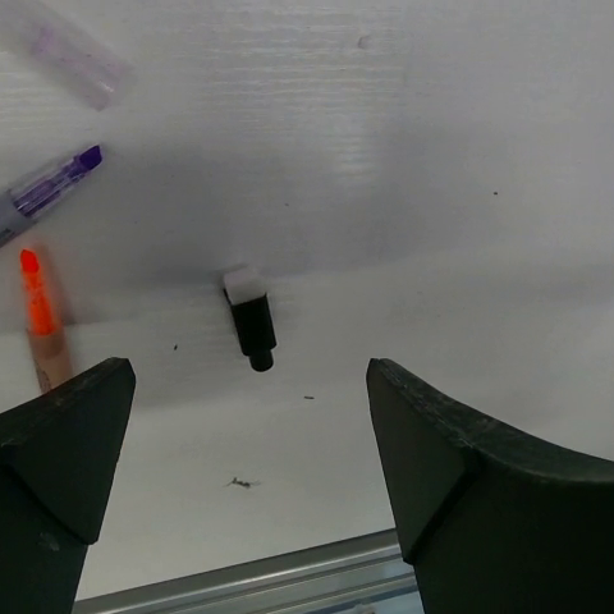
Q1. If a sideways scanning beam hits the short black pen cap @ (x=248, y=321) after the uncapped orange pen @ (x=41, y=307), is it travelling toward the right or left? Format: JSON
A1. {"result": "right"}

Q2. If a bug swapped left and right in a detector, which object would it wrongly call the left one, the short black pen cap @ (x=248, y=321) or the uncapped orange pen @ (x=41, y=307)? Format: JSON
A2. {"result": "the short black pen cap"}

